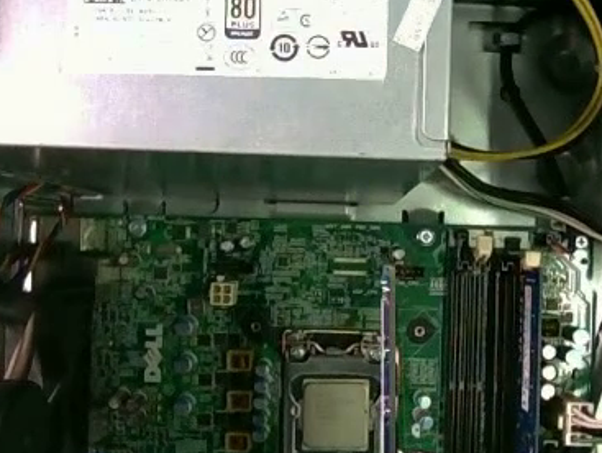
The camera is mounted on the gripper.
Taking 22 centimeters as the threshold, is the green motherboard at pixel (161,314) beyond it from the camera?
yes
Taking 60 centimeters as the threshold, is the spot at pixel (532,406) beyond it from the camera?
no
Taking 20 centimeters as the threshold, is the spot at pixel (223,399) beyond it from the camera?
yes
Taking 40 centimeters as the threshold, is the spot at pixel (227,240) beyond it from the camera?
no
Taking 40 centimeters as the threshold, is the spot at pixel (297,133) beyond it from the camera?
no
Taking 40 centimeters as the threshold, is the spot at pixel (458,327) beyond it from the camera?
no
